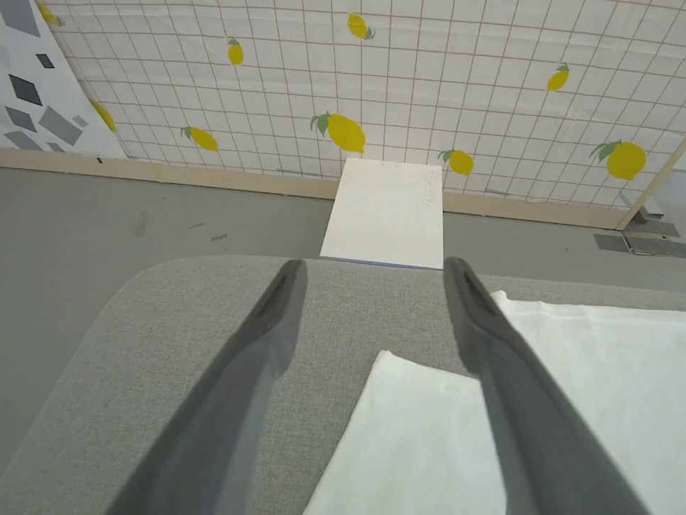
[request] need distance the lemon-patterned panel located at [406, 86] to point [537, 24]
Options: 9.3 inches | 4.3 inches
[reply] 9.3 inches
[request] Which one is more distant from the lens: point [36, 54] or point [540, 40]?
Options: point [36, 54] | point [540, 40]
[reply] point [36, 54]
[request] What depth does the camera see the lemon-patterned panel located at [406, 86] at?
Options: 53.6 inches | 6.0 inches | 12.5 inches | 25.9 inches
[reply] 25.9 inches
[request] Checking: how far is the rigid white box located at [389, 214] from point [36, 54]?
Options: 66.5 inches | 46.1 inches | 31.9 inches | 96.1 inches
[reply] 31.9 inches
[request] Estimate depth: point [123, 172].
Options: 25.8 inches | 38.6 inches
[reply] 38.6 inches
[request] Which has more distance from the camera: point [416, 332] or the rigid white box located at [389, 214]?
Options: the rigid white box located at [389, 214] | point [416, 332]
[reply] the rigid white box located at [389, 214]
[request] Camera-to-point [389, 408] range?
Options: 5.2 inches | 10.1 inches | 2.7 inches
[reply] 10.1 inches
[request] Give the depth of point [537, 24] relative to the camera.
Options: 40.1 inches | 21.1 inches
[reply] 21.1 inches
